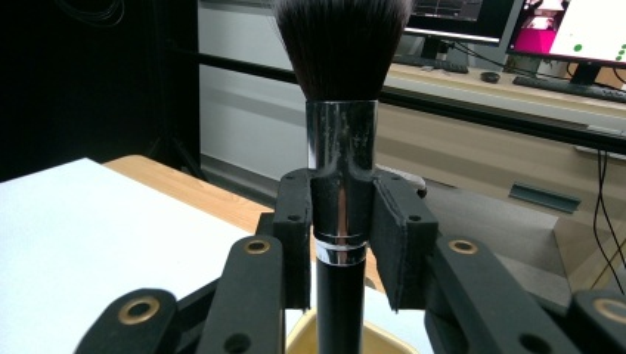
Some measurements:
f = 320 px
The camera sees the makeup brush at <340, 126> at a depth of 8 centimeters.
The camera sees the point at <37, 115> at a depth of 114 centimeters.
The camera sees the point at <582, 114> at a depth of 97 centimeters.
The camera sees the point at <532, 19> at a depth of 130 centimeters.
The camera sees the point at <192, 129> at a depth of 168 centimeters.
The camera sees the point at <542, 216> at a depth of 184 centimeters.
